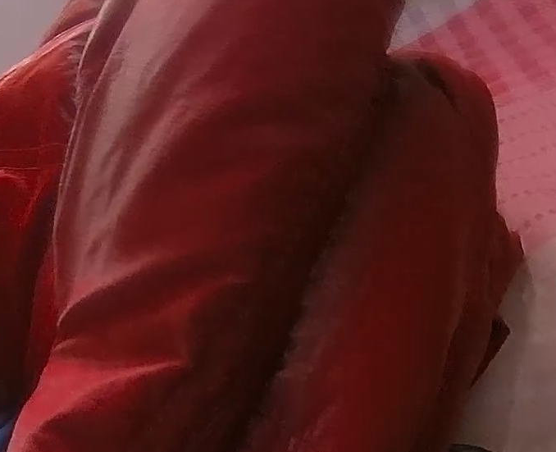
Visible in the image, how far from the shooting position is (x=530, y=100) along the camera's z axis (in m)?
0.32

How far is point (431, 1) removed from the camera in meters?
0.46

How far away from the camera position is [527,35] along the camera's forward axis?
378mm

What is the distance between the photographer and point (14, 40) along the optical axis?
605 mm

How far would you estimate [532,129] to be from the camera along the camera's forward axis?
297mm

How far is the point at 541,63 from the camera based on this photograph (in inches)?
13.45
